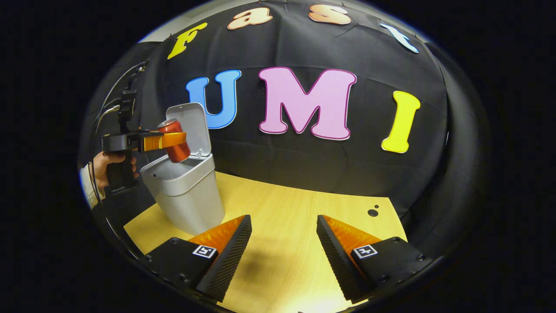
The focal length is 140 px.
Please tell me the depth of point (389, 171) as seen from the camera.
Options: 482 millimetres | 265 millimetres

482 millimetres

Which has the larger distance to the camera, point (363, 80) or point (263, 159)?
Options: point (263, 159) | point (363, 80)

point (263, 159)

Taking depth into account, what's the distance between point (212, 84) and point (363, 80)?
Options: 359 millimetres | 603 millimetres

603 millimetres

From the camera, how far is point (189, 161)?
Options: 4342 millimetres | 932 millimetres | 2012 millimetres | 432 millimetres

432 millimetres

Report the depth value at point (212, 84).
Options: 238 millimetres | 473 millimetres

473 millimetres

